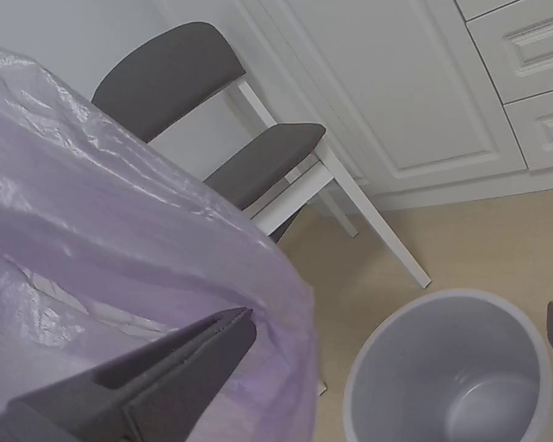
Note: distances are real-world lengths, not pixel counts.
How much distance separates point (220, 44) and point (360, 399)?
2.642 feet

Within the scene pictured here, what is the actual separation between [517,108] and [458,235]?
0.349 meters

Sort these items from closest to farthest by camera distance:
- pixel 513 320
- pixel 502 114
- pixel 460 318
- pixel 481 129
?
pixel 513 320, pixel 460 318, pixel 502 114, pixel 481 129

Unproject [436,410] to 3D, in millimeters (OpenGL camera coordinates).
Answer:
(222, -312, -433)

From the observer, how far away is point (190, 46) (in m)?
0.750

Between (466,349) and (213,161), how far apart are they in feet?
3.053

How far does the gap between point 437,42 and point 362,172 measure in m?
0.462

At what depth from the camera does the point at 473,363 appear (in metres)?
0.410

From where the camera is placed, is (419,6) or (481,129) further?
(481,129)

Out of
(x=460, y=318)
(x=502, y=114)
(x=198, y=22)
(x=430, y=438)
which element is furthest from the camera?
(x=198, y=22)

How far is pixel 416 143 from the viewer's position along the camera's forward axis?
2.251 ft

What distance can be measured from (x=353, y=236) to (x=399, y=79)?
1.825 ft

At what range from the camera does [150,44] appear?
0.744m

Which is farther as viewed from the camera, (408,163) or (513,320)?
(408,163)

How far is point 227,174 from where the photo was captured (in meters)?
0.660

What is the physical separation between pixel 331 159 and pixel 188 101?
445 mm

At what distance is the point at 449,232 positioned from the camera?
28.35 inches

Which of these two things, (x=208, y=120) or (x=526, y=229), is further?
(x=208, y=120)

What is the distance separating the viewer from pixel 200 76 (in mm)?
773

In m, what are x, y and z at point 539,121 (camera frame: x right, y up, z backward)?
(0.493, 0.177, -0.441)

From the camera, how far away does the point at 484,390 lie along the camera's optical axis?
1.370 feet

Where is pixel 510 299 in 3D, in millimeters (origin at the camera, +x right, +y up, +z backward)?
(419, -169, -488)

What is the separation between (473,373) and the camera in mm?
422
